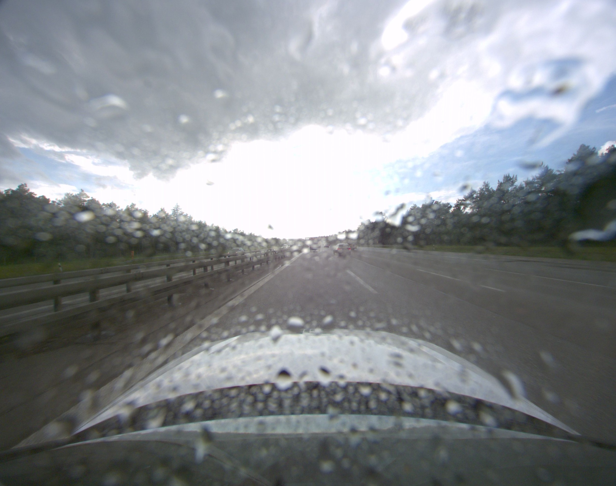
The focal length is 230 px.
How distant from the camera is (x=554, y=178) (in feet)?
109

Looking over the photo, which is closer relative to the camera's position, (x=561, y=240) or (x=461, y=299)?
(x=461, y=299)

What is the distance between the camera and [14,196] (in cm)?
3529

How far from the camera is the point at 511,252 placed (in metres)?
24.6

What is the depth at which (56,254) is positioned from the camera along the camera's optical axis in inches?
1832

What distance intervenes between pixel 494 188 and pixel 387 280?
46.5m

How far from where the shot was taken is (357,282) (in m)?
8.75

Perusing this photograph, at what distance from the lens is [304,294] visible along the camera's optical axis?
6.97 metres

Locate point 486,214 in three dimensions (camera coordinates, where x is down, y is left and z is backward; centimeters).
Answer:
(-483, -3146, -4161)

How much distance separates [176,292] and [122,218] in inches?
2541

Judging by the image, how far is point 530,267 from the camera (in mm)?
12587

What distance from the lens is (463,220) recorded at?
54.0 m

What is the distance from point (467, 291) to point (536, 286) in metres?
2.71

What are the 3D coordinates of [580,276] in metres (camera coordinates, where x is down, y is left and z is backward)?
(1.40, -10.99, -9.43)

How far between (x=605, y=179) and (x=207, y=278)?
41.5 metres

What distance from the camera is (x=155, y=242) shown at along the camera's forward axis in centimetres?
7229

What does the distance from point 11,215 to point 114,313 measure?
5513 cm

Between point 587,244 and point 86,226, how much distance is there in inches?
3270

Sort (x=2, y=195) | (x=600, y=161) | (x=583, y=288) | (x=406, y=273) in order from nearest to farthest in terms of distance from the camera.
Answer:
(x=583, y=288) < (x=406, y=273) < (x=600, y=161) < (x=2, y=195)

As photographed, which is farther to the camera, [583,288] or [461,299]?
[583,288]

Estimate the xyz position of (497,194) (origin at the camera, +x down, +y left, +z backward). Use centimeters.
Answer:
(-813, -3269, -4064)

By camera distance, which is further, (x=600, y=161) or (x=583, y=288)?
(x=600, y=161)

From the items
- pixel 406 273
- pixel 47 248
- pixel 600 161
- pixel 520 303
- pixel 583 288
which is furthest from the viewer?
pixel 47 248
